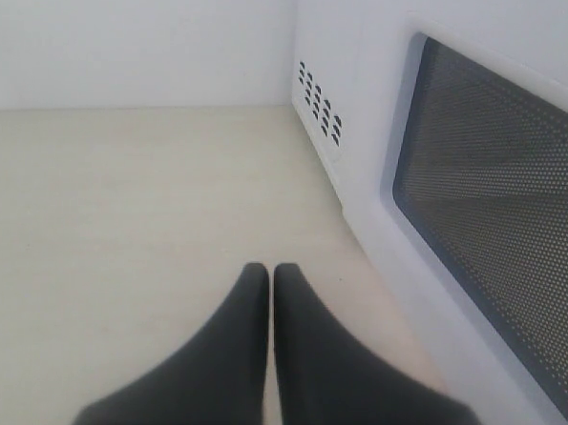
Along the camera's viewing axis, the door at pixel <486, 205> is 0.255 m out.
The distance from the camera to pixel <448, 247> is 0.297 m.
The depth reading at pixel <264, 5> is 0.583 m.
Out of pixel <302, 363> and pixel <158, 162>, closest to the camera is pixel <302, 363>.
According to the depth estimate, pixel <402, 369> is 0.320 m from the camera.
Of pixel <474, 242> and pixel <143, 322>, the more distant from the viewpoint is pixel <143, 322>.
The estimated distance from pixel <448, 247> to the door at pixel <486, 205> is 0.049 m.
